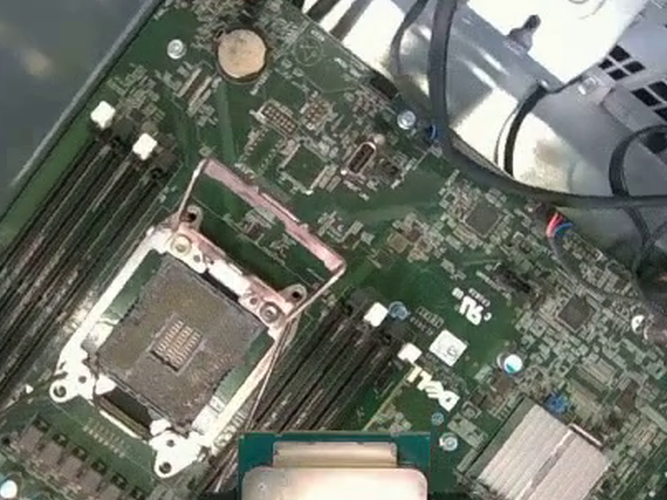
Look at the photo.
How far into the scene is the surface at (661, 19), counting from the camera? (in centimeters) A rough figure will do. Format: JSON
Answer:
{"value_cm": 24}
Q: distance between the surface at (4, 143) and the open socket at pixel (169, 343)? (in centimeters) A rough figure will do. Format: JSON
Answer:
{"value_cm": 10}
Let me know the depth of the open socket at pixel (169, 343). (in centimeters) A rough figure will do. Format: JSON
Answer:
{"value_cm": 27}
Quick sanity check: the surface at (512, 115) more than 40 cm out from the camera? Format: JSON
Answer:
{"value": false}
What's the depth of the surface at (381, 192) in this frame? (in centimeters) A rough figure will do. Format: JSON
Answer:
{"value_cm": 28}
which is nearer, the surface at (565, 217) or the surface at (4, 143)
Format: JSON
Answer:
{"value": "surface at (4, 143)"}
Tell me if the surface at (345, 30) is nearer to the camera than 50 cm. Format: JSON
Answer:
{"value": true}
